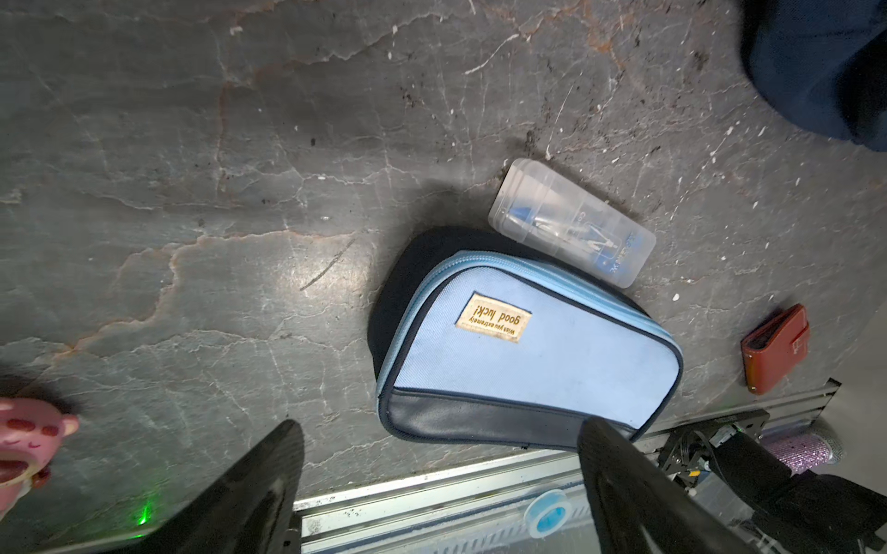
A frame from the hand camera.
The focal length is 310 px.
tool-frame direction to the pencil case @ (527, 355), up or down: Down.
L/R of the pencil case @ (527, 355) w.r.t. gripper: Right.
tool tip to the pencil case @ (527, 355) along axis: 81 millimetres.
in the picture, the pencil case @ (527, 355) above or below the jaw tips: Above.
